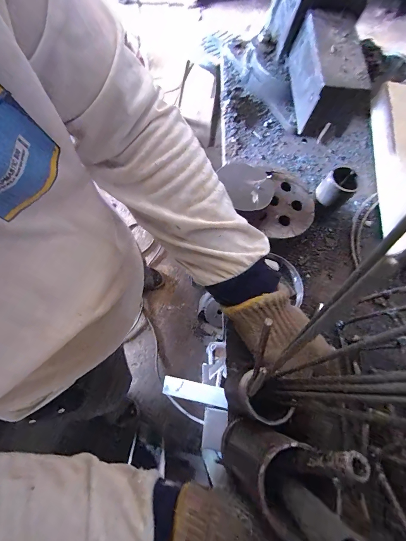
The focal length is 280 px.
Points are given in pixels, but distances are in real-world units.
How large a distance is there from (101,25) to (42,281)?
20.1cm

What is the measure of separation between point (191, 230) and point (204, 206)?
24 millimetres

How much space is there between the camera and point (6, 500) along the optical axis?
22.8 cm

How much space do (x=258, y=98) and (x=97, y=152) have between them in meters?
0.369

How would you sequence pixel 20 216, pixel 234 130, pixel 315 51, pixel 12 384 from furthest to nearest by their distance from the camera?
pixel 234 130 > pixel 315 51 > pixel 12 384 > pixel 20 216

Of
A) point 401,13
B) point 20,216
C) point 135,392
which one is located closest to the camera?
point 20,216

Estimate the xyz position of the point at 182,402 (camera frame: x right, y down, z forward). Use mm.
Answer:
(-75, 439, 1005)

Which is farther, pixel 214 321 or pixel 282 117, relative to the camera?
pixel 214 321

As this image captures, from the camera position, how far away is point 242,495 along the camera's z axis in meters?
0.252

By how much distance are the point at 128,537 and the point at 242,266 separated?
232mm

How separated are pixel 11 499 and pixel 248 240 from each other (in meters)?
0.287

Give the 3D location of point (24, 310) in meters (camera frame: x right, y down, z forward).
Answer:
(-0.145, 0.032, 0.222)

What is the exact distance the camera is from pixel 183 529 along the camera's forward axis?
243mm

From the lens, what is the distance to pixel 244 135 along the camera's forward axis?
18.24 inches

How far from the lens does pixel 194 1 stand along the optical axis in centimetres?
189.1

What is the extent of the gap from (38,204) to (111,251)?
0.083m

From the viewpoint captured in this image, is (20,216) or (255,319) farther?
(255,319)

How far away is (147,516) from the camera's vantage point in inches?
9.48

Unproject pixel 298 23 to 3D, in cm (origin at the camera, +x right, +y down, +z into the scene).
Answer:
(14.3, -37.6, 41.2)

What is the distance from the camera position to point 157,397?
3.728ft

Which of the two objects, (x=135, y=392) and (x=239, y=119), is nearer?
(x=239, y=119)

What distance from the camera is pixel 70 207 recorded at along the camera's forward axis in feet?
0.794

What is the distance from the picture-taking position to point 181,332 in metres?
1.260
